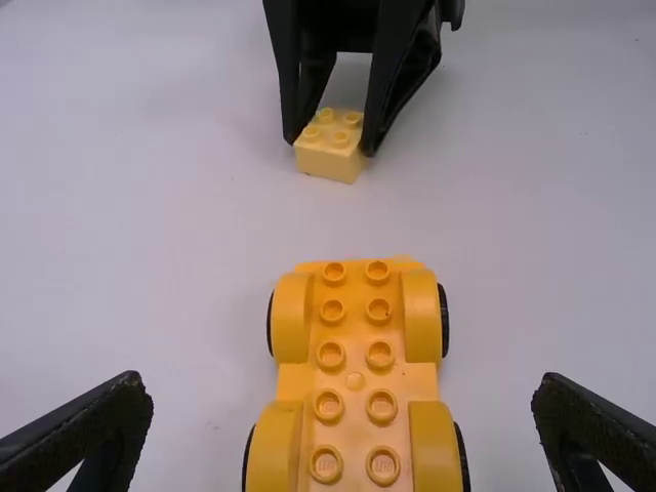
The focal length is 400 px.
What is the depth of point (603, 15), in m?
0.290
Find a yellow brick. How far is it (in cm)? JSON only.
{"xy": [326, 149], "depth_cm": 19.9}
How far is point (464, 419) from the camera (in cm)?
13.5
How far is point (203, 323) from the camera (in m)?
0.170
